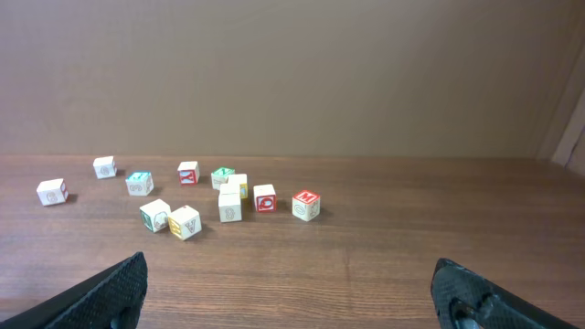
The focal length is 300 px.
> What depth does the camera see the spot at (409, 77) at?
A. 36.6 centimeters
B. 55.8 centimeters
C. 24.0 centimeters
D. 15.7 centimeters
B
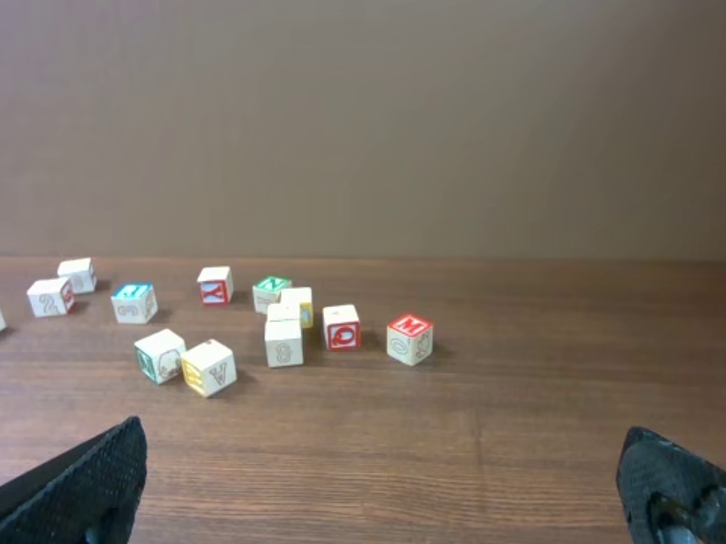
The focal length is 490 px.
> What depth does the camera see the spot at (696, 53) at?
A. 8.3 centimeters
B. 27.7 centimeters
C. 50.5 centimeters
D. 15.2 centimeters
C
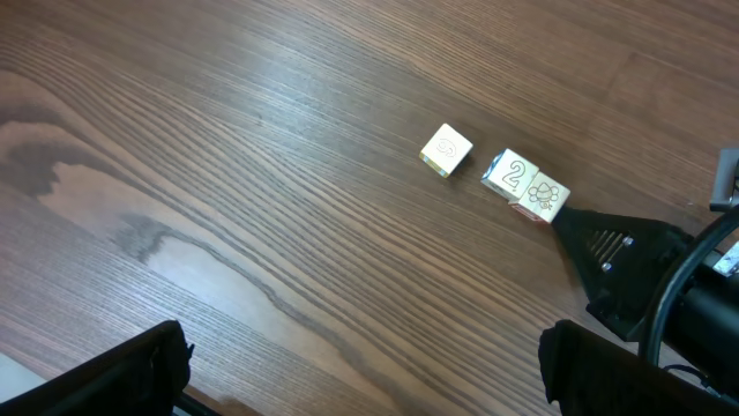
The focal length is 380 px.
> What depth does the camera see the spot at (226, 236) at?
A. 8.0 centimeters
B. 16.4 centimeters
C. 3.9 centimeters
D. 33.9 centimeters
D
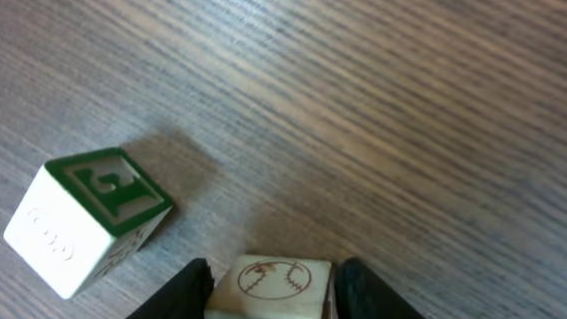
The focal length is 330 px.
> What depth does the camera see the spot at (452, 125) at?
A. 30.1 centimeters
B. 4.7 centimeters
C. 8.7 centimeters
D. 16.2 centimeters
C
